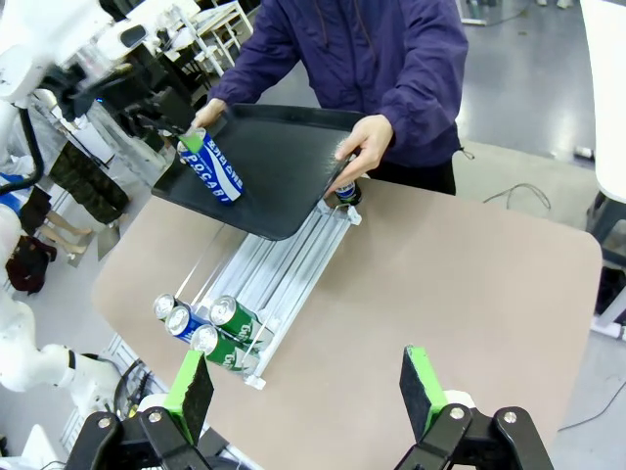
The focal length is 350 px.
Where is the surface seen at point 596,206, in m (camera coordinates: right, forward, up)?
(1.351, 1.302, 0.172)

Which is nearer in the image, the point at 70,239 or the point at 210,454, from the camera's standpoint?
the point at 210,454

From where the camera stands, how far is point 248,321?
0.546 m

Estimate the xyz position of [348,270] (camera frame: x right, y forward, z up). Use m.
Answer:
(0.064, 0.645, -0.052)

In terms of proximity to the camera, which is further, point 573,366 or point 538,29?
point 538,29

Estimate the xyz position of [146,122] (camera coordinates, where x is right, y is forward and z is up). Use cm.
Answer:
(-21.9, 40.9, 15.6)

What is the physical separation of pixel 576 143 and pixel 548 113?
0.302 m

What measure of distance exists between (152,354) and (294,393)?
36.7 centimetres

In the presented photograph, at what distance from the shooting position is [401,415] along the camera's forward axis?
0.476 meters

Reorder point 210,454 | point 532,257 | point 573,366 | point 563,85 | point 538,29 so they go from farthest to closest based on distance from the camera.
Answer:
1. point 538,29
2. point 563,85
3. point 210,454
4. point 532,257
5. point 573,366

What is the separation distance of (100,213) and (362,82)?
2.477 m

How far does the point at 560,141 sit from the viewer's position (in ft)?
5.373

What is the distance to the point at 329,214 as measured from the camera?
726 millimetres

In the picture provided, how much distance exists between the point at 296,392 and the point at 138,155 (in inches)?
84.75

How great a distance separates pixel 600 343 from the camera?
3.551 feet

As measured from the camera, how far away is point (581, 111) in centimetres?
168.8

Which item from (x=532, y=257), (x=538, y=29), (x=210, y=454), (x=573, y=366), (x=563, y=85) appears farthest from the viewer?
(x=538, y=29)

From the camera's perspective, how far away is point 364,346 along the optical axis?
0.559m

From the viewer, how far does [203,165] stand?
1.631 ft

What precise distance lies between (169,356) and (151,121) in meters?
0.505

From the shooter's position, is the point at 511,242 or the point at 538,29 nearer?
the point at 511,242

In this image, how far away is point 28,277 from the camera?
2.866 metres

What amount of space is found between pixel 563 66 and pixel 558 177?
120.8cm
